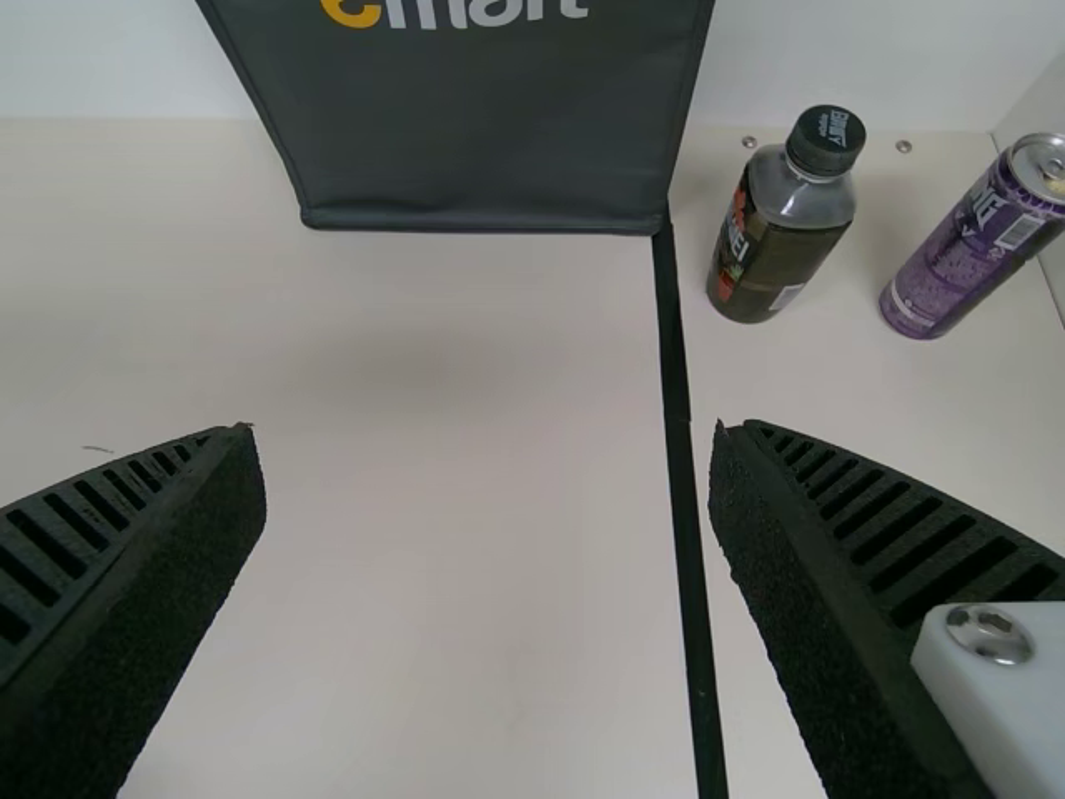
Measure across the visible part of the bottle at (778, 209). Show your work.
Physical size ≈ 7.1 cm
Endpoints: (736, 193), (841, 235)
Size in the image = √((841 − 736)² + (235 − 193)²) = 113 px
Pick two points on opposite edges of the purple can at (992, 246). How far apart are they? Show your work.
Physical size ≈ 5.6 cm
Endpoints: (954, 208), (1017, 271)
Size in the image = √((1017 − 954)² + (271 − 208)²) = 89 px
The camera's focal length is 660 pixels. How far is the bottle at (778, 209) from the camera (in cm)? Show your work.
Depth = focal length × physical size / size in the image = 660 × 7.1 / 113 = 41.5 cm
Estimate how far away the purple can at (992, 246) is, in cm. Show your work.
Depth = focal length × physical size / size in the image = 660 × 5.6 / 89 = 41.5 cm
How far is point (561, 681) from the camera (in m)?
0.399
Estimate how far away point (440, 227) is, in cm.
53.8
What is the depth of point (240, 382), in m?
0.481
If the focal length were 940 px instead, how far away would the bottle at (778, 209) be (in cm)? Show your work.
Depth = focal length × physical size / size in the image = 940 × 7.1 / 113 = 59.1 cm
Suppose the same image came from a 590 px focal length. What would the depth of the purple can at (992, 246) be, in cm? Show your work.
Depth = focal length × physical size / size in the image = 590 × 5.6 / 89 = 37.1 cm
